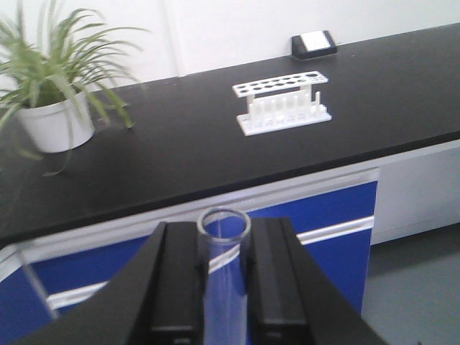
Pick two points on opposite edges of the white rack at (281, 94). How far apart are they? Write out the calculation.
True size ≈ 12.8 cm
Endpoints: (278, 77), (288, 127)
Size in the image = √((288 - 278)² + (127 - 77)²) = 51 px
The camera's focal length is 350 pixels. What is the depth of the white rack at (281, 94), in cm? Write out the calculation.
Distance from the camera = focal length · true size / size in the image = 350 · 12.8 / 51 = 87.8 cm
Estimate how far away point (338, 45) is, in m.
1.400
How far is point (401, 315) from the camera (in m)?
1.229
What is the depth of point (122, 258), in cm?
75.4
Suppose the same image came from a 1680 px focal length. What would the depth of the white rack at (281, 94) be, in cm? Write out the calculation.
Distance from the camera = focal length · true size / size in the image = 1680 · 12.8 / 51 = 421.6 cm
